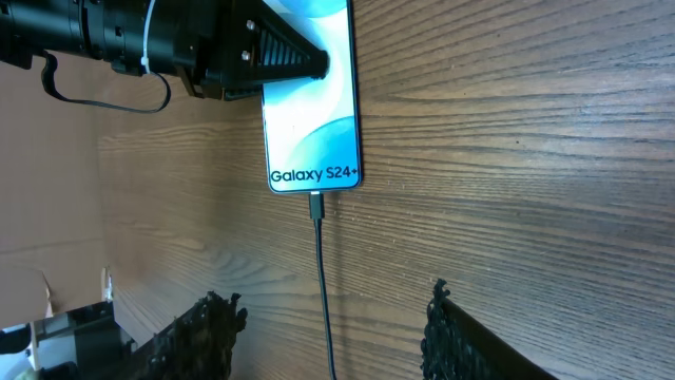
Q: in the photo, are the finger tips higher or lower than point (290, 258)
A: lower
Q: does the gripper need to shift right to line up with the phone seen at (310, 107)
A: no
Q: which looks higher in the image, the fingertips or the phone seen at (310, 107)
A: the phone seen at (310, 107)
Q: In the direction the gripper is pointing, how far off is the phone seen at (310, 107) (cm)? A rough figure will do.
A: 21 cm
